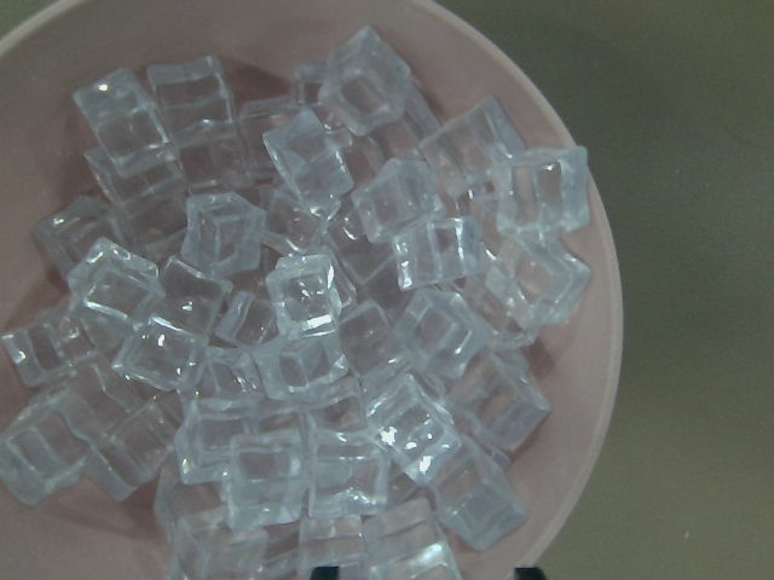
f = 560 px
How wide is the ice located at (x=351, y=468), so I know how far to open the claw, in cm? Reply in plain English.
Close to 2.5 cm.
